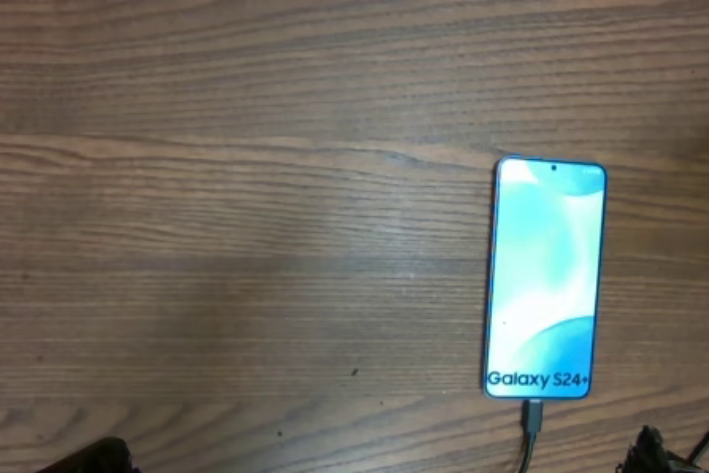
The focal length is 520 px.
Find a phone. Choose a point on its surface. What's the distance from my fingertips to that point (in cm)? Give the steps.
Where the fingertips would meet: at (381, 469), depth ≈ 9.5 cm
Phone: at (549, 191), depth ≈ 33.4 cm
Ahead = object depth − fingertip depth = 33.4 − 9.5 = 23.9 cm
Right of the fingertips ≈ 10.7 cm
Down from the fingertips ≈ -9.6 cm
Straight-line distance = √(ahead² + right² + down²) = √(23.9² + 10.7² + (-9.6)²) = 27.9 cm
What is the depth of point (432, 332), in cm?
33.9
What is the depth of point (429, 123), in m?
0.329
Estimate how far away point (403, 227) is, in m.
0.331
